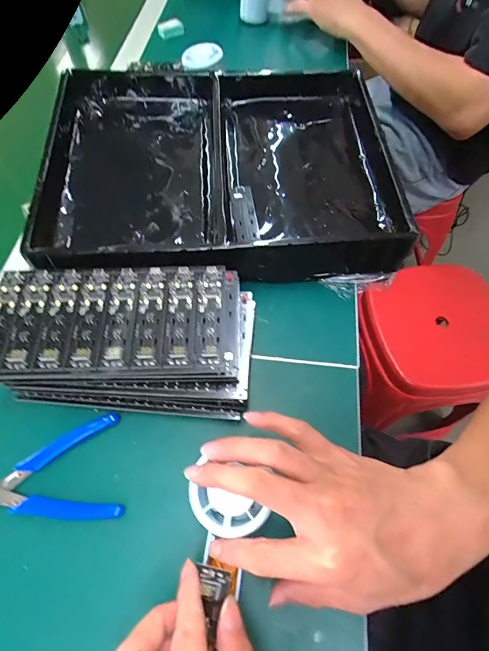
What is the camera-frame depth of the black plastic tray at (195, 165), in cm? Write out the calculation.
Opposite edges: (23, 232), (416, 232)
True span parallel to the image plane ≈ 47.4 cm
Span in pixels = 416 − 23 = 393 px
Focal length ≈ 350 px
Distance from the camera = focal length × true span / span in pixels = 350 × 47.4 / 393 = 42.2 cm
